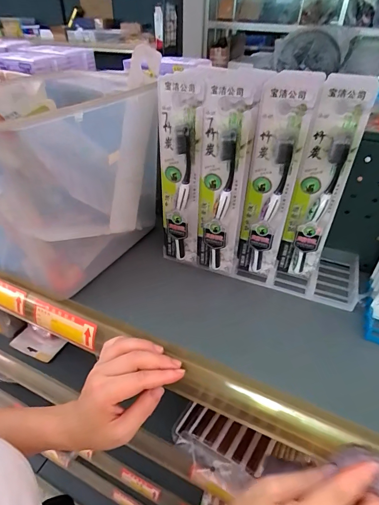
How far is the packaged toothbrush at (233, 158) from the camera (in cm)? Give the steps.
Opposite edges: (242, 67), (203, 266)
Real size parallel to the image plane ≈ 23.8 cm
Size in pixels = sqrt((242 - 203)^2 + (266 - 67)^2) = 203 px
Focal length ≈ 320 px
Depth = focal length * real size / size in pixels = 320 * 23.8 / 203 = 37.5 cm
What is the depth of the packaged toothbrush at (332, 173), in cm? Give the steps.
Opposite edges: (354, 74), (287, 273)
Real size parallel to the image plane ≈ 24.4 cm
Size in pixels = sqrt((354 - 287)^2 + (273 - 74)^2) = 210 px
Depth = focal length * real size / size in pixels = 320 * 24.4 / 210 = 37.2 cm
